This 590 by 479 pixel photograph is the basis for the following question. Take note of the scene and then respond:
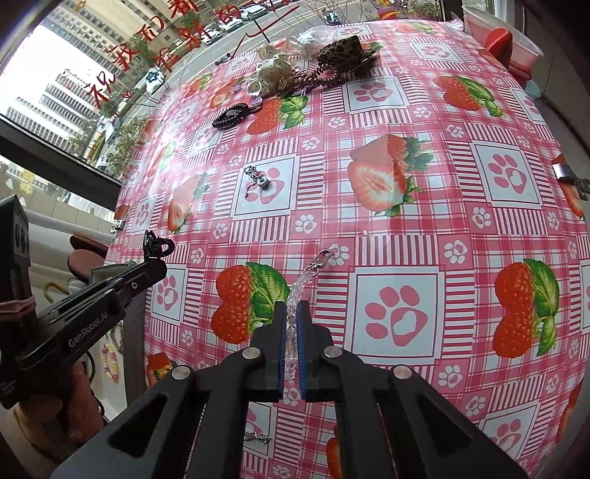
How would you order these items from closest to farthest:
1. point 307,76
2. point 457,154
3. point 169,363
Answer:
point 457,154 → point 169,363 → point 307,76

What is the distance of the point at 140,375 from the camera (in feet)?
0.781

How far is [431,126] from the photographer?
17.0 cm

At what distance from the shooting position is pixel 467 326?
123mm

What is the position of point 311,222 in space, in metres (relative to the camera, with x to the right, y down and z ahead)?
(0.020, -0.026, 0.200)

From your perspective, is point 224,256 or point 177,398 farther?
point 224,256

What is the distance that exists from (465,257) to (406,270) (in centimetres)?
5.2

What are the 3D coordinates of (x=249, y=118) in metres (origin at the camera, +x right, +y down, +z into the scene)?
(-0.056, -0.192, 0.284)

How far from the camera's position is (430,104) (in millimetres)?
175

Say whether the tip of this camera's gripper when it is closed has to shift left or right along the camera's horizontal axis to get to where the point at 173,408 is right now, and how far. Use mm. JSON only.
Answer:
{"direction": "left", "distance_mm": 33}

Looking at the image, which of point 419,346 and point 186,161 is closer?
point 419,346

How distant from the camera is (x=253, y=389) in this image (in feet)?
0.206

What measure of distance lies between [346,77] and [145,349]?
47.5 centimetres

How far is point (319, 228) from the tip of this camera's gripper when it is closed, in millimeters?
90

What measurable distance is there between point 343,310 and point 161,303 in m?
0.228

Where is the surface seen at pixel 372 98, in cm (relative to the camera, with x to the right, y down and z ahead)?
(9.9, -18.0, 20.8)

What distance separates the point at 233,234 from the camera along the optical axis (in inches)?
9.23

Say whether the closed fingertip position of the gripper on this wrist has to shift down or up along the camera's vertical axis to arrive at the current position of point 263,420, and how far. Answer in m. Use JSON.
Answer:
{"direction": "down", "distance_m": 0.121}

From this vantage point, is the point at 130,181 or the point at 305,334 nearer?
the point at 305,334

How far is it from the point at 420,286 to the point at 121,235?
0.504 meters

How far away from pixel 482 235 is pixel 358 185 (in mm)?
119

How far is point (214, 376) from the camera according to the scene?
66 mm

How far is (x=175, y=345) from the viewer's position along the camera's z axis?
0.231 meters

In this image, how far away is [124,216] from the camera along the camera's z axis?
0.394m

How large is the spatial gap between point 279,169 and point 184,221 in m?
0.143

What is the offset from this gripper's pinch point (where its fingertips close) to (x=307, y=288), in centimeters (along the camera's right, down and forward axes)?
(1.4, -0.7, 5.5)

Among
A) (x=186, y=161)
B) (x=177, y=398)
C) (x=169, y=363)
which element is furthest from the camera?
(x=186, y=161)
